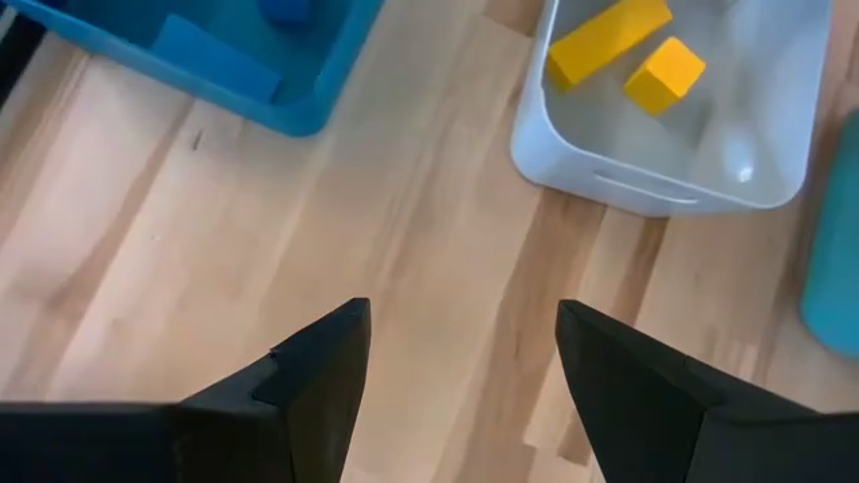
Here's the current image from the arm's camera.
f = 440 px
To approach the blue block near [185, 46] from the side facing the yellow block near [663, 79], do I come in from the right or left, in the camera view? Right
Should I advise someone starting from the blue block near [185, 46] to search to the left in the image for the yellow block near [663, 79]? No
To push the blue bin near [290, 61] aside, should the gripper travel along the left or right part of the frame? Left
